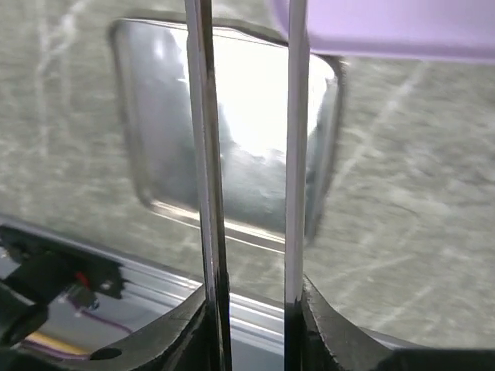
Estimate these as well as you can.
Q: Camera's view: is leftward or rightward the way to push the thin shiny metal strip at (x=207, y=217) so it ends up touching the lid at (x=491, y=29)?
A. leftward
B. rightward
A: B
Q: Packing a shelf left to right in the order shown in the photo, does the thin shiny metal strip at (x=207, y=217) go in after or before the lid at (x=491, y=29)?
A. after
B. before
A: B
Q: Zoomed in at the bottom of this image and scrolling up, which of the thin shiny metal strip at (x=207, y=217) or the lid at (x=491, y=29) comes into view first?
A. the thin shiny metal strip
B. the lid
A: A
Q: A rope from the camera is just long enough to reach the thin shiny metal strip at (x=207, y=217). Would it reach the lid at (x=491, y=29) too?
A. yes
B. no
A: B
